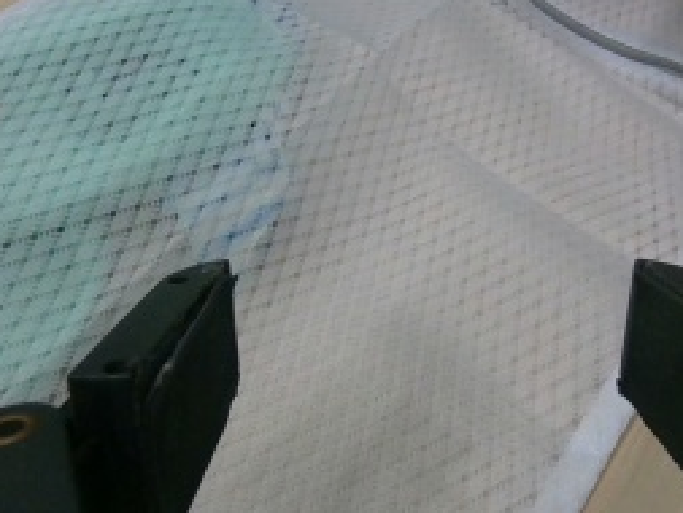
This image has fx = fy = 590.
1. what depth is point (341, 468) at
About 167 mm.
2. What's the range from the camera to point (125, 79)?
That's 220 mm.
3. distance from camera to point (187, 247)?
It's about 201 mm away.
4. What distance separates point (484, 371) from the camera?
Close to 183 mm.
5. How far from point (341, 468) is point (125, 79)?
Roughly 157 mm in a straight line.
